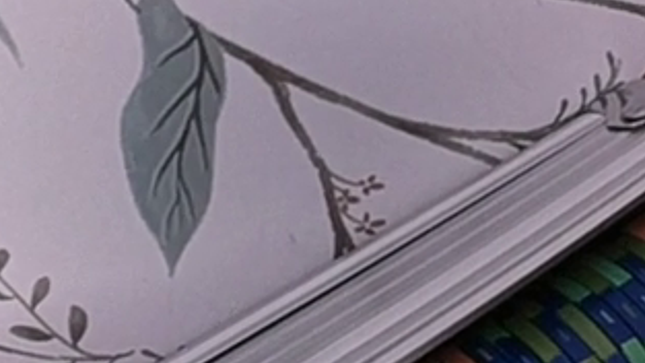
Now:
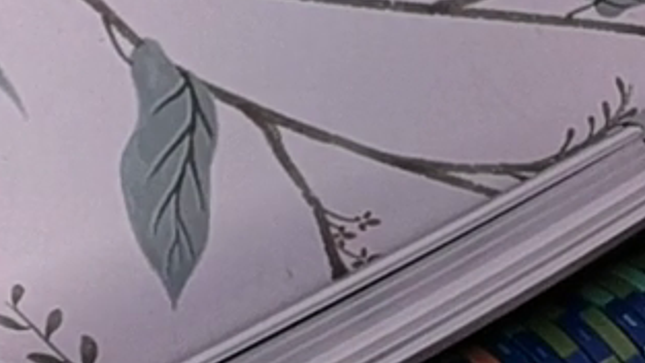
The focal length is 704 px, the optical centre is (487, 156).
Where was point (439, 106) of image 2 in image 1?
[444, 70]
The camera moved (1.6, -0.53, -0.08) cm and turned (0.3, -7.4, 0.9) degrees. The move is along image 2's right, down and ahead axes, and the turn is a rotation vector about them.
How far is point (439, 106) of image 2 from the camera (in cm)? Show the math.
Same point in image 1: (444, 70)
Lens distortion: small
Without the rotation = (444, 70) rotated by (-0.3, 7.4, -0.9) degrees = (534, 74)
Shift in x = 534 - 439 = 95 px
Pixels from centre = 534 - 487 = 47 px
Depth = (focal length * move right - pixels from centre * move ahead) / shift = (704 * 1.6 - 47 * (-0.08)) / 95 = (1126.4 - (-3.76)) / 95 = 1130.16 / 95 = 11.9 cm
